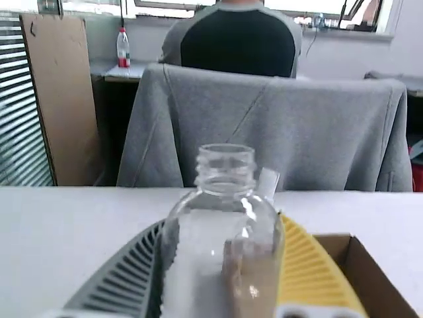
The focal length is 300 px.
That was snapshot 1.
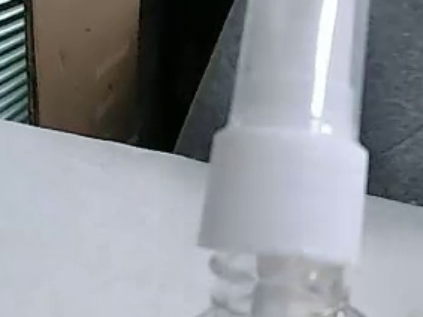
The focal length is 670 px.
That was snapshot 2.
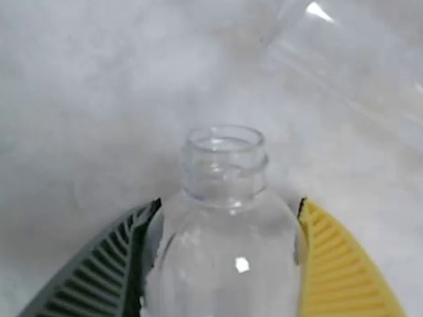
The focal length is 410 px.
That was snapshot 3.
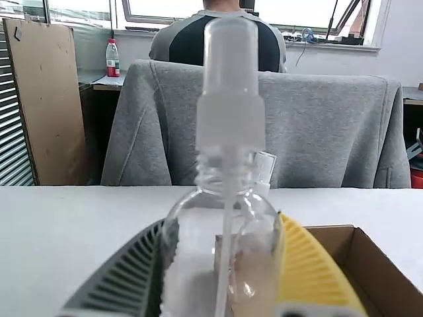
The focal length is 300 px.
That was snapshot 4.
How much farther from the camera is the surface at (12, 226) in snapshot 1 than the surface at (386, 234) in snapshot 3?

26.0 cm

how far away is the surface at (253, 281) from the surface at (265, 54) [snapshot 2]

3.3 cm

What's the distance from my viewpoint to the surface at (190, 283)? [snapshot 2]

35.8 cm

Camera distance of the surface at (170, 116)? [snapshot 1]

49.1 cm

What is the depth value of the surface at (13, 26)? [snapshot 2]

94.3 cm

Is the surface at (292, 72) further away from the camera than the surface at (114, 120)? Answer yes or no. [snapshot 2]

no

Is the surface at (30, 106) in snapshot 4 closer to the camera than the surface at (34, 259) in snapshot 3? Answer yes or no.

no

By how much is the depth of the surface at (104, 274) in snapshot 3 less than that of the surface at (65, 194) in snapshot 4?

31.7 cm

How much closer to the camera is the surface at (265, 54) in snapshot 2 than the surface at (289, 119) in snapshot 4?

35.8 cm

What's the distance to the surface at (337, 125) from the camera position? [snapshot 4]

47.9 cm

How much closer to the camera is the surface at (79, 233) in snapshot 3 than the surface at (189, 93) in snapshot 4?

30.5 cm

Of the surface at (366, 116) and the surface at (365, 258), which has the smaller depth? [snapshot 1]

the surface at (365, 258)

